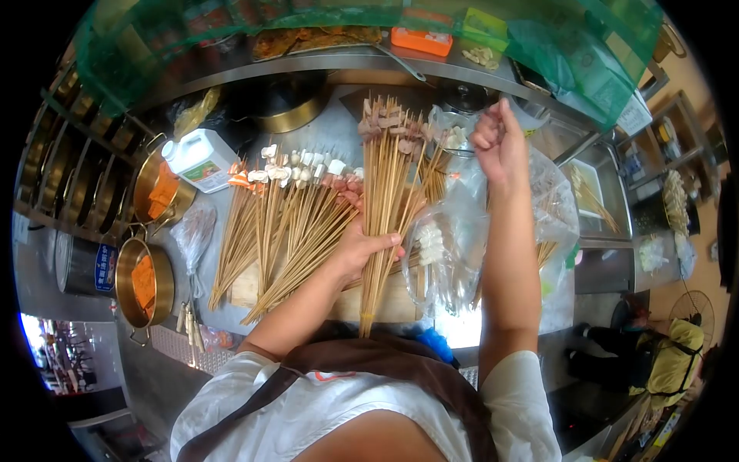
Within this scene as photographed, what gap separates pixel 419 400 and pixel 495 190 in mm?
271

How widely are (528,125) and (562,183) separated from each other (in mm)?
240

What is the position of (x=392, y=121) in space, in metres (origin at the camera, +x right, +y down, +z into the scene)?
(0.023, -0.141, 0.279)

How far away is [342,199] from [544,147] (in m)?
0.786

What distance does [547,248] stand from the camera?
0.513 m

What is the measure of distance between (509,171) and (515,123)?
0.223 feet

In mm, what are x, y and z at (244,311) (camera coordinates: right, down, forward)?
(-352, 214, 548)

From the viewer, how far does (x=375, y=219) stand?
34.7cm

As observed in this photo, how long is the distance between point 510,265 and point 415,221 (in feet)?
0.761

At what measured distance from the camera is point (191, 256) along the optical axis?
504 millimetres

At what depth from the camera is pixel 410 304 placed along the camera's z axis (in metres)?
0.520

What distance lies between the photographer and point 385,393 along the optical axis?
0.194 meters

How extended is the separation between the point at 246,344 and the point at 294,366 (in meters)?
0.137

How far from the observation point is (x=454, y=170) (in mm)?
600

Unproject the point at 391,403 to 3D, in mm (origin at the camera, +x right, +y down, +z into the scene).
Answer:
(17, 169, 189)

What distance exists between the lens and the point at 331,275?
336 mm

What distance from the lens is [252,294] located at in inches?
20.00

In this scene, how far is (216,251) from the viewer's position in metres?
0.575
